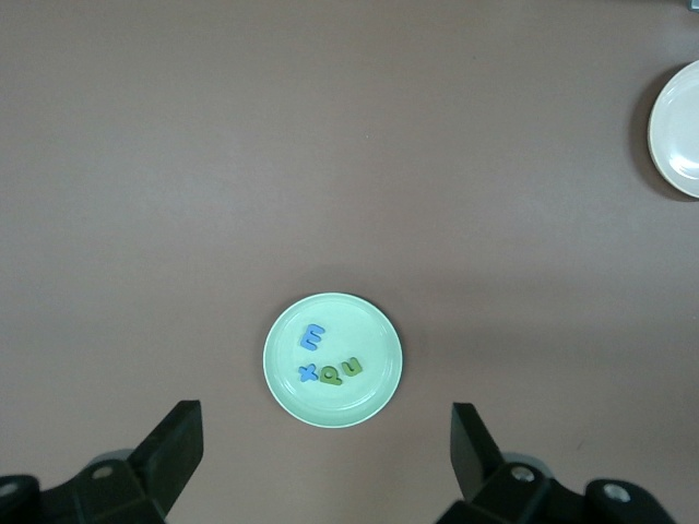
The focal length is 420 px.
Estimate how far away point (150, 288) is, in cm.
62.1
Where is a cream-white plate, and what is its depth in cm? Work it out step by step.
Location: (677, 130)
Endpoints: (673, 76), (673, 186)
Size in the image = 186 - 76 = 110 px
True size ~ 14.9 cm
Distance = focal length * true size / size in the image = 420 * 14.9 / 110 = 56.9 cm
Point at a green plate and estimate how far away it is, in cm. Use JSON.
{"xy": [367, 397], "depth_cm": 62.7}
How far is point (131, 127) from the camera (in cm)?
60.0
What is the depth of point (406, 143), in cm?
60.6
